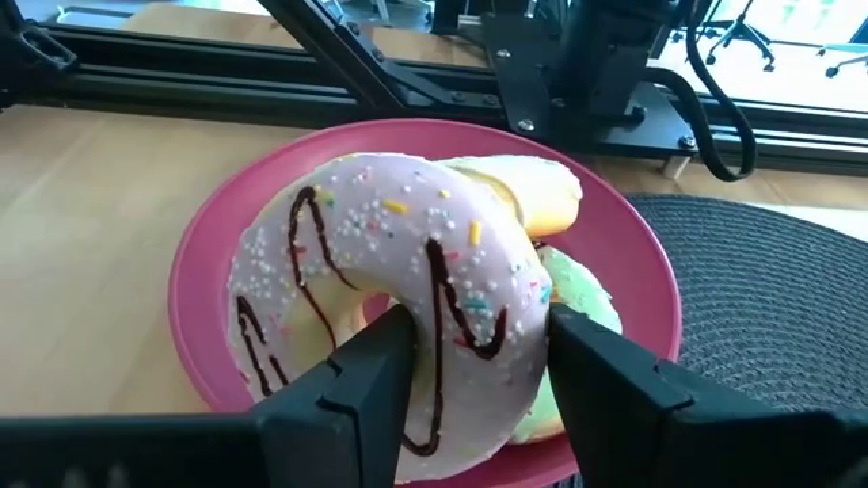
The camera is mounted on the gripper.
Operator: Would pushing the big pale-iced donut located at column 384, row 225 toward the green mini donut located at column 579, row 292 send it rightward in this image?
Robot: yes
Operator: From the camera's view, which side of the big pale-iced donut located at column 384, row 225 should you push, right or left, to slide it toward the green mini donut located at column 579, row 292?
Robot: left
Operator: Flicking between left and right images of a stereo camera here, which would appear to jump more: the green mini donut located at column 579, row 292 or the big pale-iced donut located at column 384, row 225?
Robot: the big pale-iced donut
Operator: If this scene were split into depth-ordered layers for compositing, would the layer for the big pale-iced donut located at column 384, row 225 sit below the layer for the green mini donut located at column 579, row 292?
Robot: no
